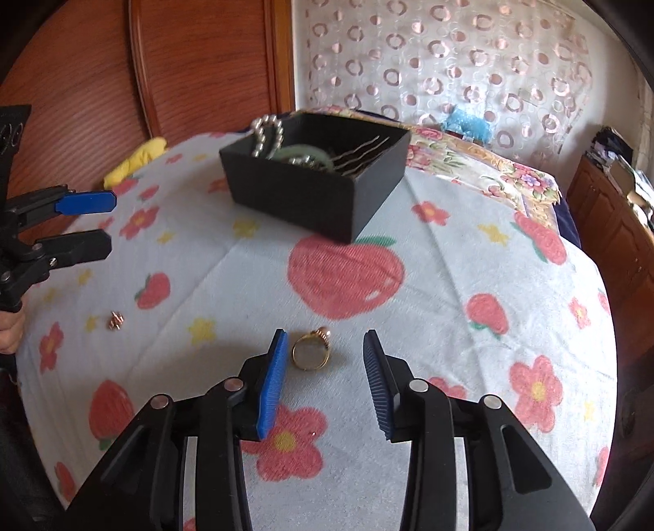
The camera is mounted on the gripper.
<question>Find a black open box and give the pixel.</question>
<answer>(315, 188)</answer>
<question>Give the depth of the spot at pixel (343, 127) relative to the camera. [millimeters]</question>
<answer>235 millimetres.</answer>
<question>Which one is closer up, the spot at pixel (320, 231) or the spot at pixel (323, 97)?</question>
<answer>The spot at pixel (320, 231).</answer>
